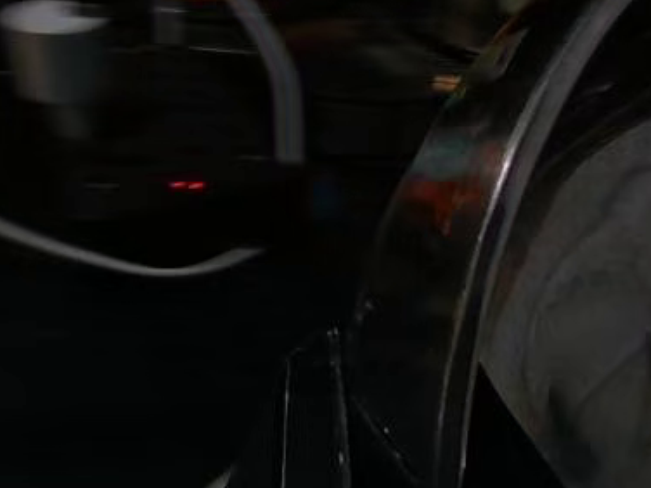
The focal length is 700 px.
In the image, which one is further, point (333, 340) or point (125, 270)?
point (125, 270)

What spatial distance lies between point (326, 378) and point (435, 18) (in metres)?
0.355

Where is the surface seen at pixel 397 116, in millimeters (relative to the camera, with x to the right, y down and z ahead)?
(35, -63, 350)

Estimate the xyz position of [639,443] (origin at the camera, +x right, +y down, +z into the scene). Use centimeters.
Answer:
(6.2, 3.9, 13.9)

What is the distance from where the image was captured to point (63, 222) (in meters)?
0.272

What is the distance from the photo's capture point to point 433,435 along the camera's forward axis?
67 millimetres

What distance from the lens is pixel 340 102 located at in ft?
1.118

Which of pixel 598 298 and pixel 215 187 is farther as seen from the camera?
pixel 215 187

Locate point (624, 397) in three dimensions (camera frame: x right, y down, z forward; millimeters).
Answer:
(57, 29, 136)

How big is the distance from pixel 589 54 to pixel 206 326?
0.192 meters

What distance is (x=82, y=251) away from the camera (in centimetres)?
26.1

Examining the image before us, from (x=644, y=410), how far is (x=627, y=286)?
0.085 feet

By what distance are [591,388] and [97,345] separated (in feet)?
0.518

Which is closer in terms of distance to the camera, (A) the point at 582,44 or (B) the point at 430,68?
(A) the point at 582,44

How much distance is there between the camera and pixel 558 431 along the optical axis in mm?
129

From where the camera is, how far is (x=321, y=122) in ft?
1.111

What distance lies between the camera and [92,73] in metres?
0.281

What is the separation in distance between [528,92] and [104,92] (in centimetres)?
25.4

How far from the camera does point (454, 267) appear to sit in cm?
6.8

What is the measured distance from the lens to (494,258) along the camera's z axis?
0.218 ft

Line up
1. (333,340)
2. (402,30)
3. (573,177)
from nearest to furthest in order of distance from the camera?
(333,340), (573,177), (402,30)

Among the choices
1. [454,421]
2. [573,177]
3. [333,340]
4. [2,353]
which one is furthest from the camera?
[2,353]

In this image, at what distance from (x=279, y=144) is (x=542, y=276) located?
0.639 ft
